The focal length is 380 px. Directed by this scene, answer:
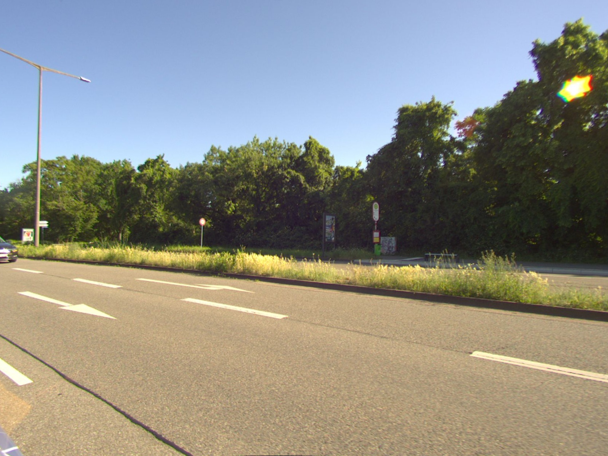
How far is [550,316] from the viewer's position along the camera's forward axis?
7137mm

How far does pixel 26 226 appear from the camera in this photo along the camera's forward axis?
69356mm

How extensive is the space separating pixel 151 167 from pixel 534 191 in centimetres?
4329

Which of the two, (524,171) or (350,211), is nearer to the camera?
(524,171)

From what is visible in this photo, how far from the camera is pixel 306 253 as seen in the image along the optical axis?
3439 centimetres

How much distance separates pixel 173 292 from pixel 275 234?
85.0ft

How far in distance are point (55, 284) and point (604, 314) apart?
15.7 m

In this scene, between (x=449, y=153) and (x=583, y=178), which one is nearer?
(x=583, y=178)

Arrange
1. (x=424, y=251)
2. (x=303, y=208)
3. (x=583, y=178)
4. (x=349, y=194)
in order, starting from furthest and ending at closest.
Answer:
(x=303, y=208) → (x=349, y=194) → (x=424, y=251) → (x=583, y=178)

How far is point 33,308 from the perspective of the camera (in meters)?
8.56

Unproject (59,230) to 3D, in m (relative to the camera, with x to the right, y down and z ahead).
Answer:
(-43.35, 0.47, 64.75)

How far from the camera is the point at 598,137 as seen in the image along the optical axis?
76.3 ft

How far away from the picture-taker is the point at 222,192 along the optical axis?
1417 inches

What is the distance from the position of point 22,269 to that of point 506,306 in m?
22.2

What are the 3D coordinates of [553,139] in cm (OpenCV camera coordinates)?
(1722, -597, 2740)

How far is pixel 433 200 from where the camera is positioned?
29061mm

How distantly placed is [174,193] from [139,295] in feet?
98.0

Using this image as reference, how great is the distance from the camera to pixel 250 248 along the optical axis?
38.4 metres

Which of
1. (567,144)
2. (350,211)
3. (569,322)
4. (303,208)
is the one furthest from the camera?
(303,208)

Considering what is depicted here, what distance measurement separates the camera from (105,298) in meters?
10.2

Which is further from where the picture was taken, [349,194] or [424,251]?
[349,194]

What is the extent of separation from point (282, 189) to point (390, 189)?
12.4 m

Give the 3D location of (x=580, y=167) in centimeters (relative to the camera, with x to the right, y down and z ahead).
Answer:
(1507, -325, 2175)
